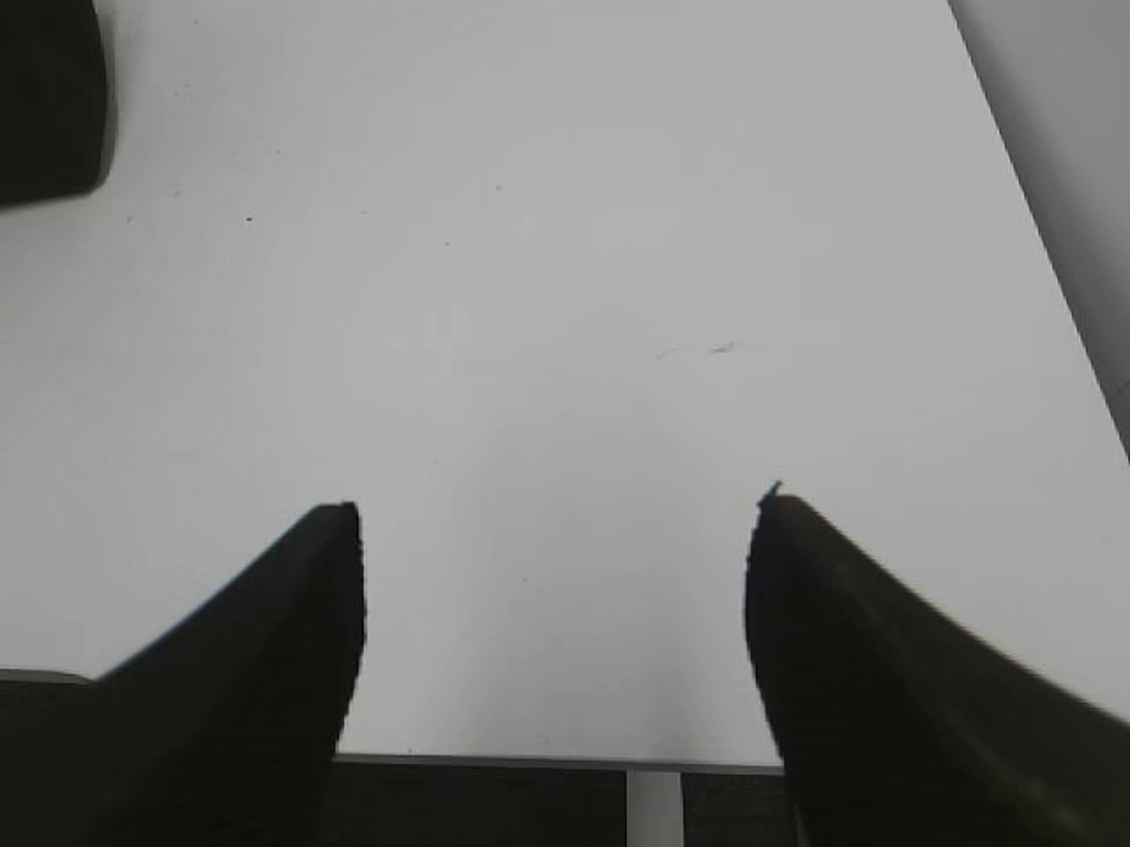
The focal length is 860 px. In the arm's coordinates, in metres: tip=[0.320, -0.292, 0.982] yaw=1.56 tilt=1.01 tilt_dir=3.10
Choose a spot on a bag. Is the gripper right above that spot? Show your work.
Bag: at (52, 97)
Where the gripper would land: (521, 797)
Error right in the picture ≈ -0.207 m
Error up in the picture ≈ 0.276 m
Picture right, in the arm's axes = (cos(yaw), sin(yaw)) = (cos(1.56), sin(1.56)) = (0.011, 1.000)
Picture up, in the arm's axes = (-sin(yaw), cos(yaw)) = (-1.000, 0.011)
Move = error right · picture right + error up · picture up = -0.207 · (0.011, 1.000) + 0.276 · (-1.000, 0.011) = (-0.278, -0.204) m
Target = tip + move = (0.320, -0.292) + (-0.278, -0.204) = (0.042, -0.496) m
Distance to move = √((-0.278)² + (-0.204)²) = 0.345 m
Lined up (within 0.02 m)? 0.345 ≥ 0.02, so no
